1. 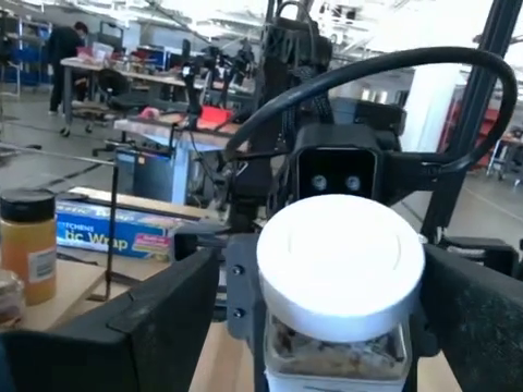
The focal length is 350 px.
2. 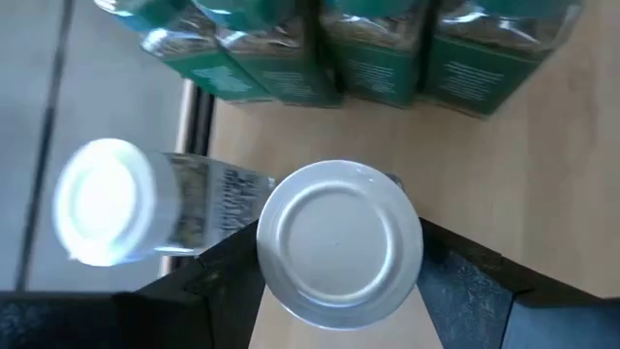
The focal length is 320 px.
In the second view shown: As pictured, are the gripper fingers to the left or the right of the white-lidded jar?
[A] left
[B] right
B
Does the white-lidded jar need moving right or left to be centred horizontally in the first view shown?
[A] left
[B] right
A
